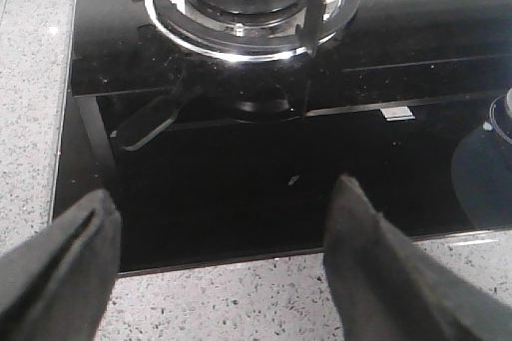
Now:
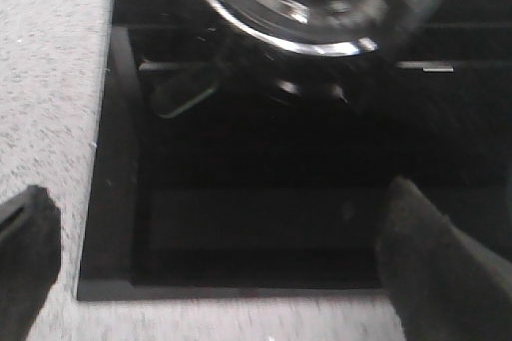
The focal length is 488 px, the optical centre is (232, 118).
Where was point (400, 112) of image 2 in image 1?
[335, 101]
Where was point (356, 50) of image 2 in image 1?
[291, 56]
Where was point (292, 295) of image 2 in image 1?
[251, 260]
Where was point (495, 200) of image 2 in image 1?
[426, 162]
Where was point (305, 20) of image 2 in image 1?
[245, 35]
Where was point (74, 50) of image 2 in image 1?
[39, 80]
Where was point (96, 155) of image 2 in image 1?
[61, 161]
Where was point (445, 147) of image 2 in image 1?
[377, 124]
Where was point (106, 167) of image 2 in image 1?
[71, 170]
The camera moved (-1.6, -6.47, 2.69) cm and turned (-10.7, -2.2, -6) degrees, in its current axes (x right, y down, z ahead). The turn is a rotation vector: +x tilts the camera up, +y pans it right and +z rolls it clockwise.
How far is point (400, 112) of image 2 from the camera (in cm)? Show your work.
Same point in image 1: (335, 101)
Lens distortion: small
With the camera's turn undone = (335, 101) rotated by (10.7, 2.2, 6) degrees = (363, 20)
Disparity in y = 20 - 112 = -92 px
Pixels from centre = 20 - 118 = -98 px
Depth = (focal length * move down - pixels from centre * move ahead) / disparity = (488 * (-6.47) - (-98) * 2.69) / (-92) = (-3157.36 - (-263.62)) / (-92) = -2893.74 / (-92) = 31.5 cm
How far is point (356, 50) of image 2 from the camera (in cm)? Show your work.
Same point in image 1: (291, 56)
Lens distortion: small
With the camera's turn undone = (291, 56) rotated by (10.7, 2.2, 6) degrees = (324, -33)
Disparity in y = -33 - 50 = -83 px
Pixels from centre = -33 - 118 = -151 px
Depth = (focal length * move down - pixels from centre * move ahead) / disparity = (488 * (-6.47) - (-151) * 2.69) / (-83) = (-3157.36 - (-406.19)) / (-83) = -2751.17 / (-83) = 33.1 cm
